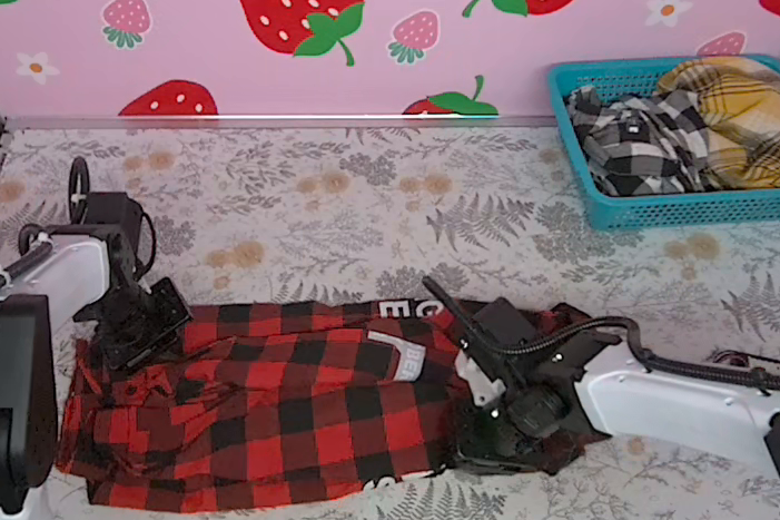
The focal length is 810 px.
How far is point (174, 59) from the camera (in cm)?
118.4
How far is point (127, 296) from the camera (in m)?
0.830
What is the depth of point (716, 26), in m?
1.152
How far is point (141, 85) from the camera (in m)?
1.219
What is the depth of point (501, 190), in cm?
115.7
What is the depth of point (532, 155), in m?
1.201
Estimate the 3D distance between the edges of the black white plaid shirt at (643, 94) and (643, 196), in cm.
17.6
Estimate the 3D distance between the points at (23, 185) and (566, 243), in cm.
76.4
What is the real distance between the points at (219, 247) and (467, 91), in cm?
44.9
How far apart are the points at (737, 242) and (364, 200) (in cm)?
50.9
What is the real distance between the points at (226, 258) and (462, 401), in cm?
39.6
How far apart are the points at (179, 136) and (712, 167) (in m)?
0.756
